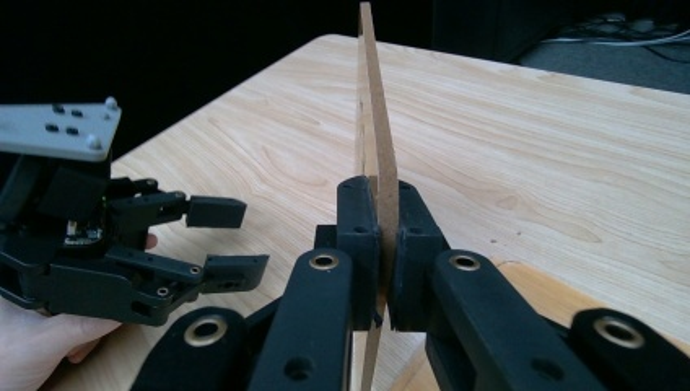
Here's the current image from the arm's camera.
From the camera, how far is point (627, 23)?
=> Around 153.9 centimeters.
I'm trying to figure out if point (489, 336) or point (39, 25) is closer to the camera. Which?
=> Point (489, 336).
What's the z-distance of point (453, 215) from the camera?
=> Around 25.1 centimeters.
